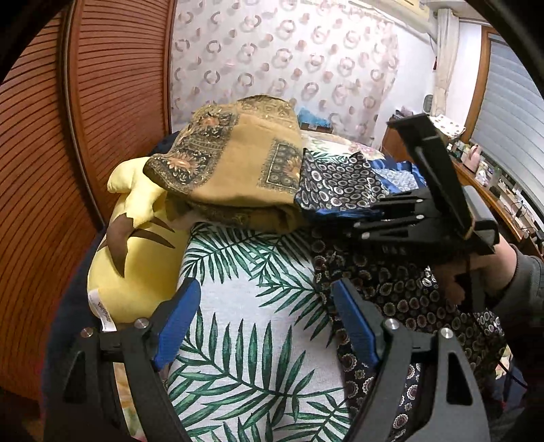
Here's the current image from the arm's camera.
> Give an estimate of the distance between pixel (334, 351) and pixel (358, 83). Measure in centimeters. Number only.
234.1
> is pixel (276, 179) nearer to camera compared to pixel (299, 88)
yes
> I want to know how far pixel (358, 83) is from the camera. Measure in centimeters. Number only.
162.5
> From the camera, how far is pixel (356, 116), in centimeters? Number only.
188.0
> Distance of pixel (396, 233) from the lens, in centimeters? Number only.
15.6
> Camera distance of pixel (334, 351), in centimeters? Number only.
14.9
